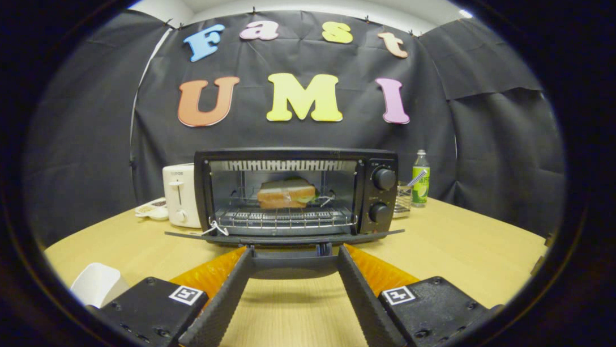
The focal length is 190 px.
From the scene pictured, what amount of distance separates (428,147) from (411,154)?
13.7cm

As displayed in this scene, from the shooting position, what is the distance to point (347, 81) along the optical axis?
2.619 ft

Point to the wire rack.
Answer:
(283, 219)

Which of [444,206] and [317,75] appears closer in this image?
[444,206]

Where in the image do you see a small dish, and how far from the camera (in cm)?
[153,210], 38.8 cm

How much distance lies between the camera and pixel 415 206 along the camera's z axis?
1.755 ft

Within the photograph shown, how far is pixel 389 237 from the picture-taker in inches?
13.21

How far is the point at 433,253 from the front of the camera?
24.3 centimetres

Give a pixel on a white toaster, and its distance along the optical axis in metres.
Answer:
[180, 194], 0.336 metres

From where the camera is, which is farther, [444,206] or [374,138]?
[374,138]

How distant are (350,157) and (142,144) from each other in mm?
945

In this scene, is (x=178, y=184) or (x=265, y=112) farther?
(x=265, y=112)

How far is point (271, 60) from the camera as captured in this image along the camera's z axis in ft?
2.472

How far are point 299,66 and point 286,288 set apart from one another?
0.969 meters

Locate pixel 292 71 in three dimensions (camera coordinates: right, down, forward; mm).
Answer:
(-66, -567, 770)

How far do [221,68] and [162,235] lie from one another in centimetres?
88.6

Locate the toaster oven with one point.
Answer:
(297, 195)

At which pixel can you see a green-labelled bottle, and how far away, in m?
[419,178], 0.433 m

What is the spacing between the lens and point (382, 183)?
10.93 inches

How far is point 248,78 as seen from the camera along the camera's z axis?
29.07 inches

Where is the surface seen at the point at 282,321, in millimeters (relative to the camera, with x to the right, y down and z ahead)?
(-22, 166, 123)

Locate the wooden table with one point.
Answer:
(473, 244)

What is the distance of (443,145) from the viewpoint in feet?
2.754
